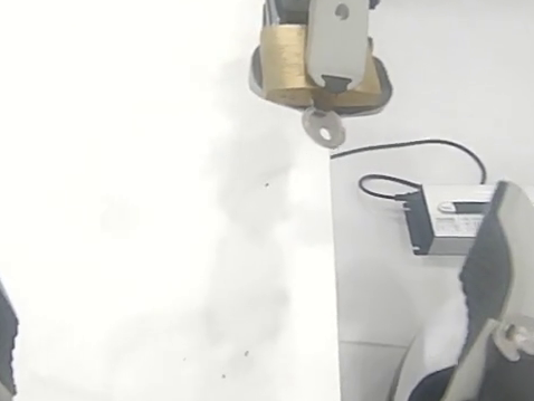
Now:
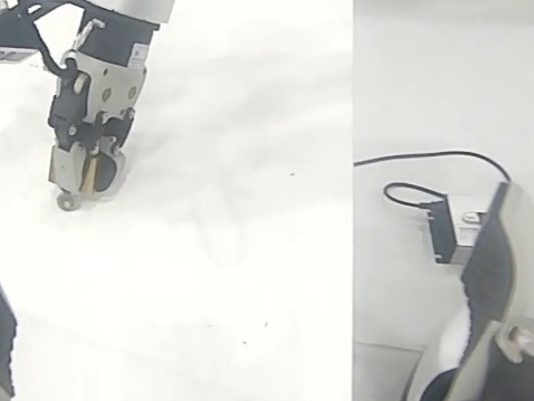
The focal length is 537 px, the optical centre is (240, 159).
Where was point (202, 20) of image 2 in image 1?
[164, 18]
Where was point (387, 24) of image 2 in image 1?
hidden
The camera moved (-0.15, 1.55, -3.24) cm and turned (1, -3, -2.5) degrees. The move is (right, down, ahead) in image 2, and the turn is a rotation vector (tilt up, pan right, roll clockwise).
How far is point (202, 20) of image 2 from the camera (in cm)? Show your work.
Match in image 1: (164, 18)
Lens distortion: small
Corrected for the turn = (164, 18) rotated by (-1, 3, 2.5) degrees = (199, 26)
Shift in y = 26 − 20 = 6 px, too small to triangulate
Depth ≈ 65.4 cm
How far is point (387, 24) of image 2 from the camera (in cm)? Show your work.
Match in image 1: hidden, so can't triangulate
Depth ≈ 168.4 cm
